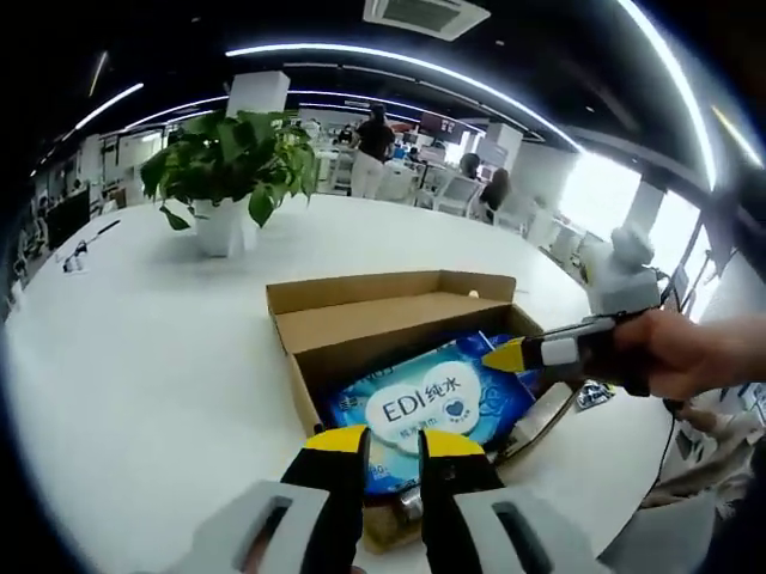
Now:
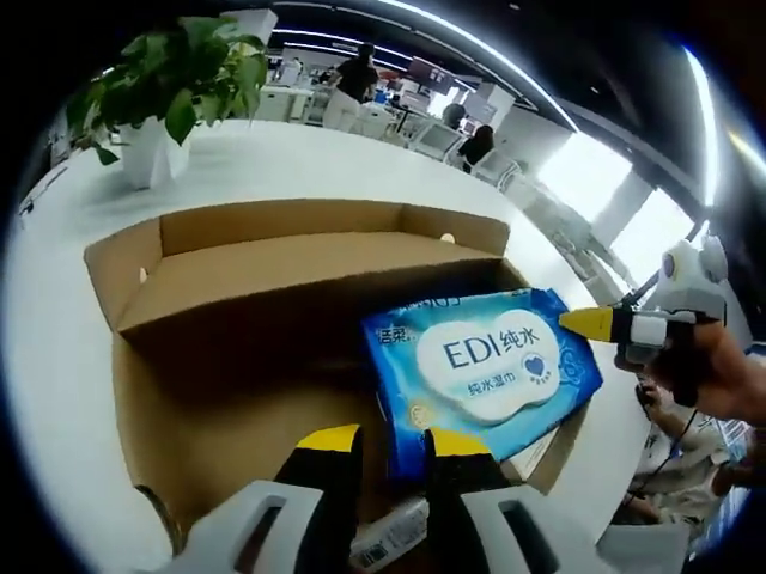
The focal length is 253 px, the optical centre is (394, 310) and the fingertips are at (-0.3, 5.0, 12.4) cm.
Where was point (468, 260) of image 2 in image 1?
[488, 308]
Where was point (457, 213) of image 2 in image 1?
[478, 274]
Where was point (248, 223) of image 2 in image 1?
[333, 292]
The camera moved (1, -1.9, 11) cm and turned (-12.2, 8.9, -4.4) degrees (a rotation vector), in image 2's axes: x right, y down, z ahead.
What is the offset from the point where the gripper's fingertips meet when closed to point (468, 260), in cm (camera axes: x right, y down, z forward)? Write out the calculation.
Match in image 1: (488, 308)
Lens distortion: too large to triangulate
Depth by eye ≈ 19.6 cm
Right of the camera ≈ 6.0 cm
Down from the camera ≈ -4.1 cm
Offset = (right, down, depth) - fingertips = (6.0, -4.1, 19.6) - (-0.3, 5.0, 12.4) = (6.3, -9.1, 7.2) cm
Between the fingers? no
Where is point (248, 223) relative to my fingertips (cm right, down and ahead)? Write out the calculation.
Match in image 1: (333, 292)
Lens distortion: too large to triangulate
Depth by eye ≈ 20.1 cm
Right of the camera ≈ -13.9 cm
Down from the camera ≈ -8.4 cm
Offset = (right, down, depth) - fingertips = (-13.9, -8.4, 20.1) - (-0.3, 5.0, 12.4) = (-13.6, -13.4, 7.7) cm
Between the fingers? no
